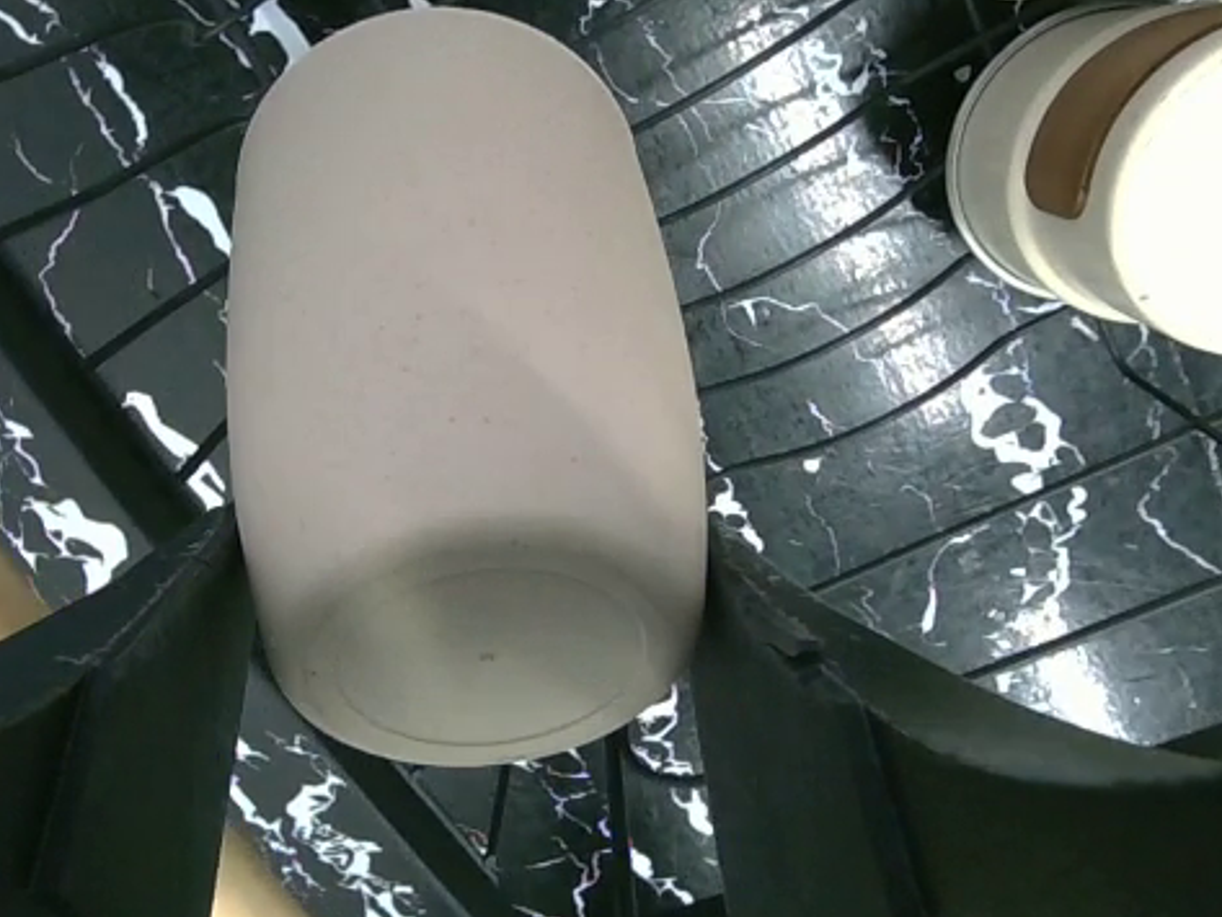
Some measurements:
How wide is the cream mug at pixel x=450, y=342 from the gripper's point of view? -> 0.059 meters
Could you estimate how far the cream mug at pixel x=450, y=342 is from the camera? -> 0.115 meters
